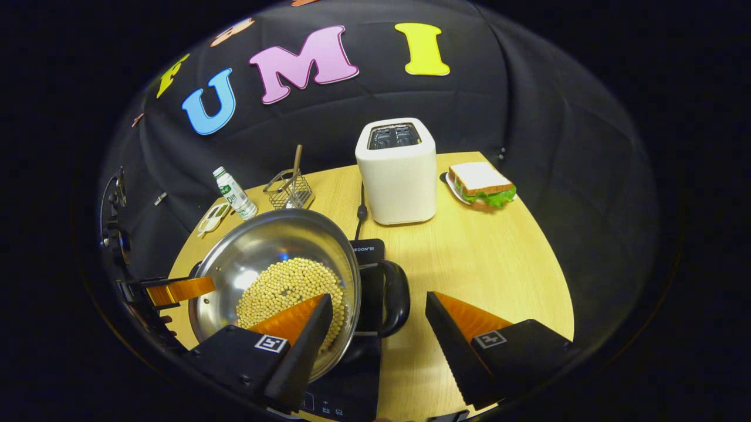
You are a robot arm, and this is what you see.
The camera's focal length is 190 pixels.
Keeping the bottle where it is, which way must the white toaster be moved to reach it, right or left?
left
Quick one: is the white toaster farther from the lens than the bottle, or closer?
closer
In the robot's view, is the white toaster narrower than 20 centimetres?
Yes
